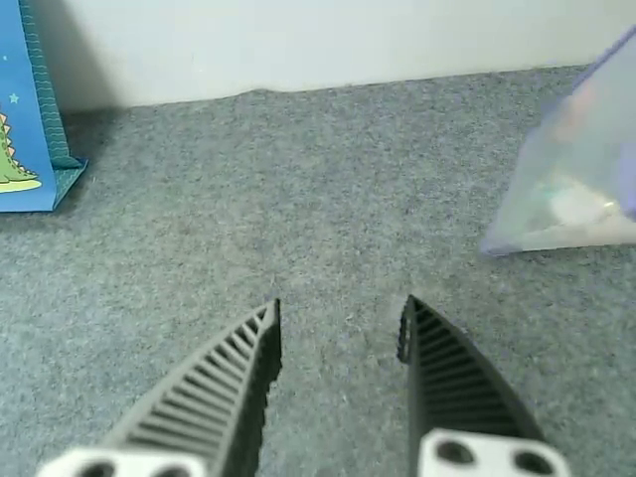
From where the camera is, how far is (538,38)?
487 mm

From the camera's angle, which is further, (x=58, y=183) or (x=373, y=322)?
(x=58, y=183)

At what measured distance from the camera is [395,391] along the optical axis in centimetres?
33.1

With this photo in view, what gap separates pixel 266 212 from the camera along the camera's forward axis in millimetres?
433

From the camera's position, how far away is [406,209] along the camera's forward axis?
0.42 meters

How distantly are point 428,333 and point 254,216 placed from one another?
333 mm

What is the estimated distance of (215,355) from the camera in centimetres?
10.2

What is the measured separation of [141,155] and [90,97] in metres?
0.11

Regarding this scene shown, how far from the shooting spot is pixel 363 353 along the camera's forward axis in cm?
34.8

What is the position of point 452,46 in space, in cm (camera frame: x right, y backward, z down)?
(15.0, -49.2, -21.0)

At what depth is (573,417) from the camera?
31.1cm

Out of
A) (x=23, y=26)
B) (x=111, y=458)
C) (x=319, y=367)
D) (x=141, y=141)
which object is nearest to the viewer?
(x=111, y=458)

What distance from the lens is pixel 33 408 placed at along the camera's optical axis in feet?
1.14

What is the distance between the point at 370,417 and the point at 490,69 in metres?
0.41

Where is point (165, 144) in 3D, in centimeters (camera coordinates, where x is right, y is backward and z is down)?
(-16.7, -49.8, -10.4)

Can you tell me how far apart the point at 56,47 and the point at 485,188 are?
0.47 meters

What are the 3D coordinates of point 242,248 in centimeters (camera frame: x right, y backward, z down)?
(-6.7, -41.1, 0.9)

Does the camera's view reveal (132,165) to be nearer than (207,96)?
Yes

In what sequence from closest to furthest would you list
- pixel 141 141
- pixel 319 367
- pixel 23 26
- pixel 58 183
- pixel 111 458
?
pixel 111 458
pixel 319 367
pixel 23 26
pixel 58 183
pixel 141 141

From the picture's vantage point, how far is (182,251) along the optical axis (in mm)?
417

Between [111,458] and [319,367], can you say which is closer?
[111,458]

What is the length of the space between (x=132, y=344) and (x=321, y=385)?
159mm

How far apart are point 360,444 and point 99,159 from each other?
39.7cm
